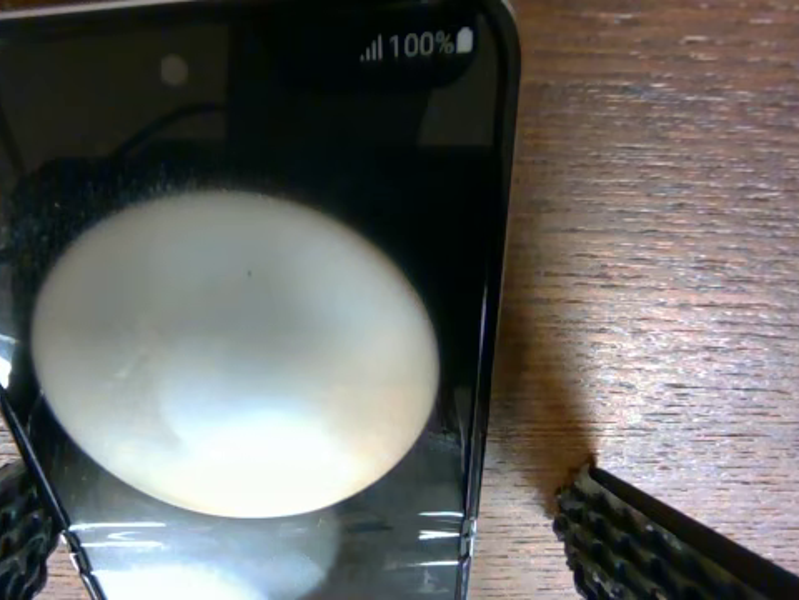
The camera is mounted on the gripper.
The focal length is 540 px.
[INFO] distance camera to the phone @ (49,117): 2.3 inches
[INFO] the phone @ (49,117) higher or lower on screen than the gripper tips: higher
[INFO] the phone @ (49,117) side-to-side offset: 1.1 inches to the left
